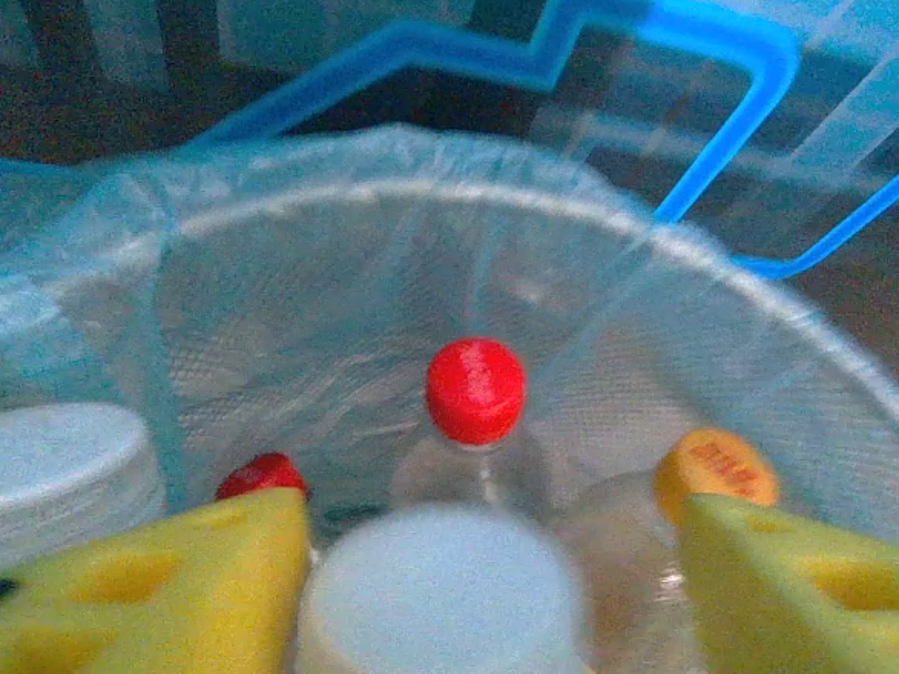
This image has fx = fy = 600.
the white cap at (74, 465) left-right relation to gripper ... left
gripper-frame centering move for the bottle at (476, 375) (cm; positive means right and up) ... [-0.4, -2.5]
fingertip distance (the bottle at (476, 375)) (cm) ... 8.4
